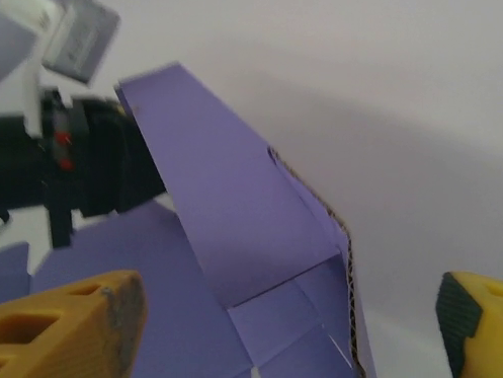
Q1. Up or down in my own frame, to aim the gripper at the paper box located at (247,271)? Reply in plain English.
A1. Move the gripper down.

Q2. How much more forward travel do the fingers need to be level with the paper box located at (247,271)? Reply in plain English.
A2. Looks like 3.9 centimetres.

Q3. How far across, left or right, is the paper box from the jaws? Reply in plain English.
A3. 1.6 centimetres to the left, more or less.

